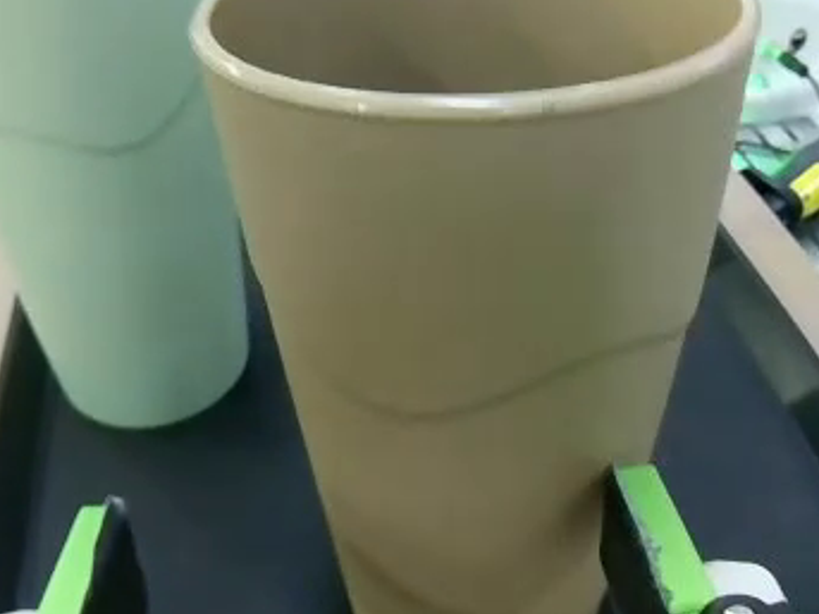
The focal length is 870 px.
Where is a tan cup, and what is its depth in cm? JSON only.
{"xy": [478, 115], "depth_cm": 9.2}
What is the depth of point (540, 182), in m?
0.096
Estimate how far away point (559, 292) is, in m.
0.106
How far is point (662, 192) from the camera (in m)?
0.101
